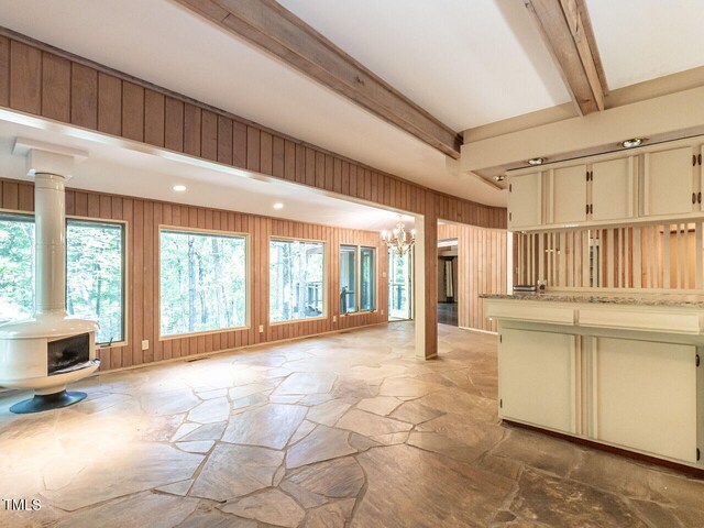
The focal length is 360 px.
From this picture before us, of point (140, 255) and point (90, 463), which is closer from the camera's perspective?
point (90, 463)

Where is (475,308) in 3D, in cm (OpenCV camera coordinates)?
(272, 98, 795)

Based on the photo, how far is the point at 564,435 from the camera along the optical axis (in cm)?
281

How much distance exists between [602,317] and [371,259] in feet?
20.9

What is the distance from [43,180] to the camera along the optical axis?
3.39 meters

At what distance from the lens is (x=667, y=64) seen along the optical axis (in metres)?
2.30

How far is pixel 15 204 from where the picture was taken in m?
4.07

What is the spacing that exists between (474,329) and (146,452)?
6732 millimetres

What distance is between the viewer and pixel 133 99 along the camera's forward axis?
2.35 meters

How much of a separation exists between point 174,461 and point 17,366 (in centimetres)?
198

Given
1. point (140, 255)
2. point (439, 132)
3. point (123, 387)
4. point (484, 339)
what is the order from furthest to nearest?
point (484, 339) → point (140, 255) → point (123, 387) → point (439, 132)

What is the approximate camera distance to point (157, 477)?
2.30 meters

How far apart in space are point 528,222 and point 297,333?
195 inches

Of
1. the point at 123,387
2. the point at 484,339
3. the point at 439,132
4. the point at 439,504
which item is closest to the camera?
the point at 439,504

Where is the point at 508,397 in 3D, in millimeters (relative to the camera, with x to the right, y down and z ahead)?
(1330, 1134, 3068)

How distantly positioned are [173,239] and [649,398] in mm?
5705

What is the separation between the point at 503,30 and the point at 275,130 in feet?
6.39

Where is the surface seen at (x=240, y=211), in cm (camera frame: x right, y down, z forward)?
(-187, -87, 604)

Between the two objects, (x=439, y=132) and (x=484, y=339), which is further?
(x=484, y=339)

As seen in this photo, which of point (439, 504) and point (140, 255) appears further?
point (140, 255)

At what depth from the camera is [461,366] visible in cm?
489

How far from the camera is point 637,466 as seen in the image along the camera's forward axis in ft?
7.97

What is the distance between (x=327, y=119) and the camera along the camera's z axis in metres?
3.00
